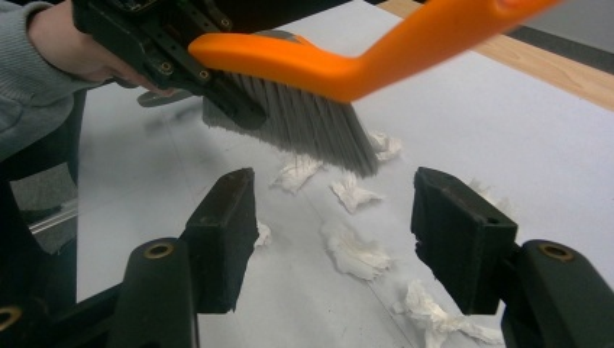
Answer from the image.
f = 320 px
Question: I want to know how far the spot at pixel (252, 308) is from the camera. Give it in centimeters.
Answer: Somewhere near 22.2 centimeters.

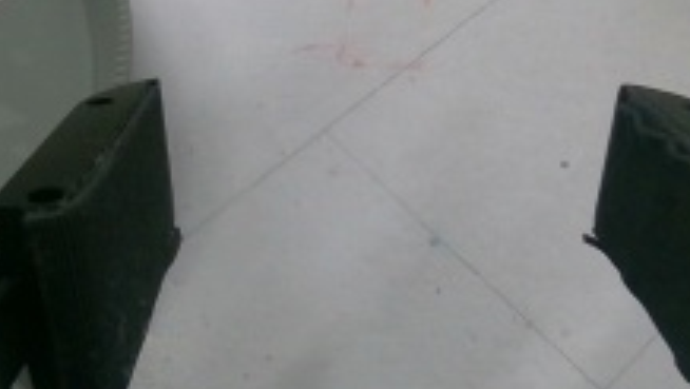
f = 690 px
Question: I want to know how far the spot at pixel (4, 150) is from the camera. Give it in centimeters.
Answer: Somewhere near 18.3 centimeters.

